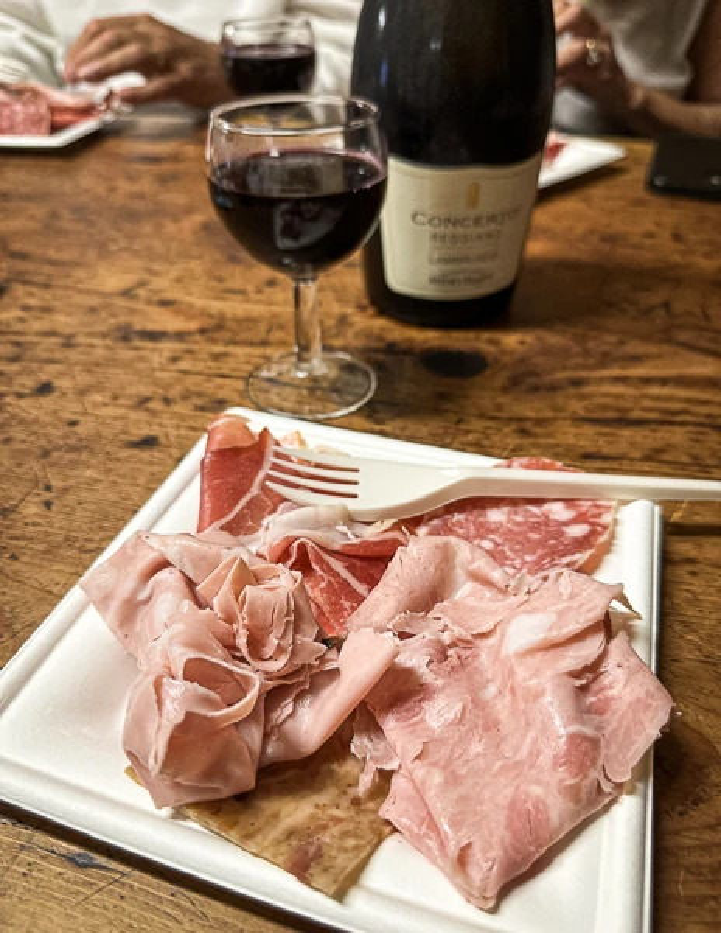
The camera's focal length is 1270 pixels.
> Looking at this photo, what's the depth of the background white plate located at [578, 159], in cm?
The depth is 79.0 centimetres.
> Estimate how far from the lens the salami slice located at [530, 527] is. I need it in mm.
Close to 447 millimetres.
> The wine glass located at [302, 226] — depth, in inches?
Close to 19.8 inches.
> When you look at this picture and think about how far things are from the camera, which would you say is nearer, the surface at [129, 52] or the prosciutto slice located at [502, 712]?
Going with the prosciutto slice located at [502, 712].
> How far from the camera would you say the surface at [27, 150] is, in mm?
Looks like 850 millimetres.
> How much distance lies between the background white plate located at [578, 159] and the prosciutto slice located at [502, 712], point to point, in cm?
Close to 50.0 centimetres.
